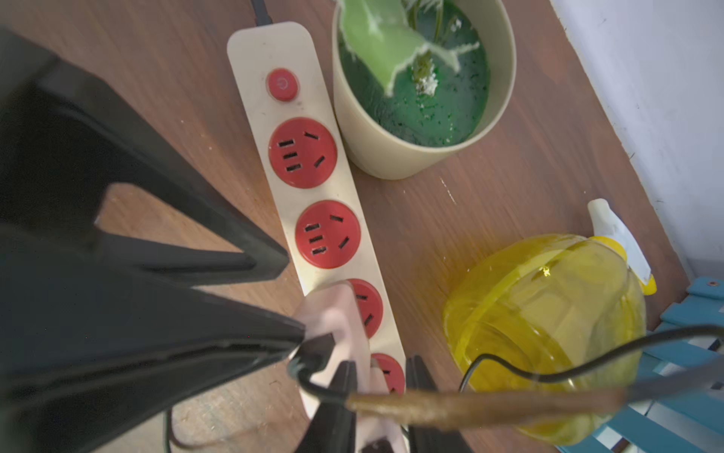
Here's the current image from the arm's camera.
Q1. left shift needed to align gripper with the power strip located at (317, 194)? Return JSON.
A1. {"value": true}

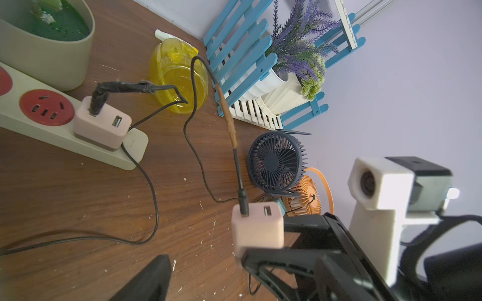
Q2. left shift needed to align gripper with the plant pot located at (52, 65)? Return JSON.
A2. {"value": true}

